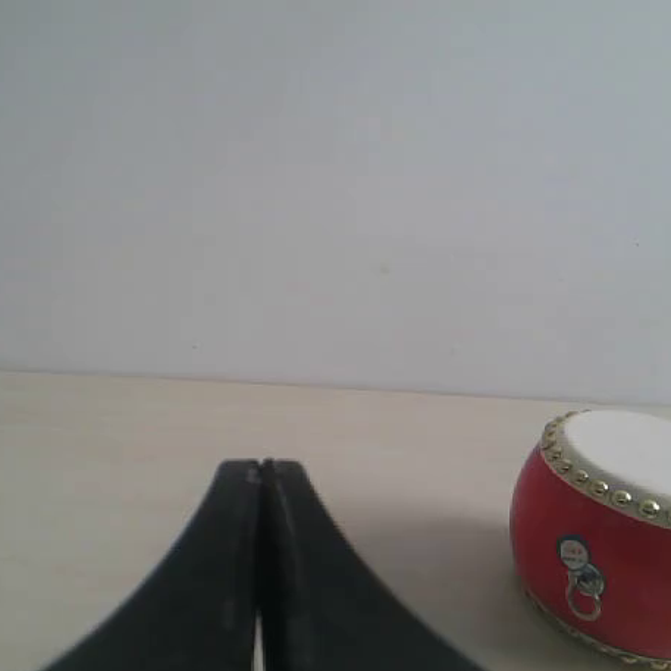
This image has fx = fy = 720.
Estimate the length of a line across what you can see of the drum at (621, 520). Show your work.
Physical span ≈ 14.4 cm
Edge pixels: (621, 411), (621, 659)
Span in the image = 659 − 411 = 248 px
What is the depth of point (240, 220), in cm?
65.4
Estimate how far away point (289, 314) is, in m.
0.691
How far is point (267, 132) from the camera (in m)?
0.624
